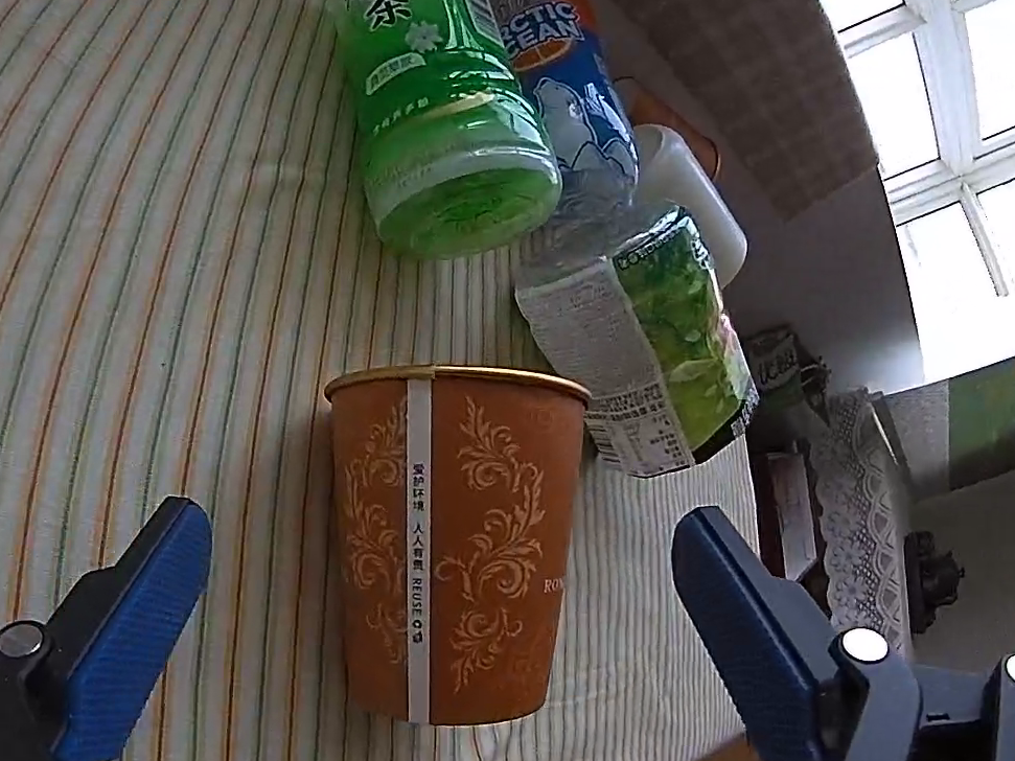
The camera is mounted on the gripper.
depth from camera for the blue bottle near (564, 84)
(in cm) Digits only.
27
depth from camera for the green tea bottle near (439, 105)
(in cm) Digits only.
19
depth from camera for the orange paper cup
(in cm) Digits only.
13
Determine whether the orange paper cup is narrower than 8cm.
yes
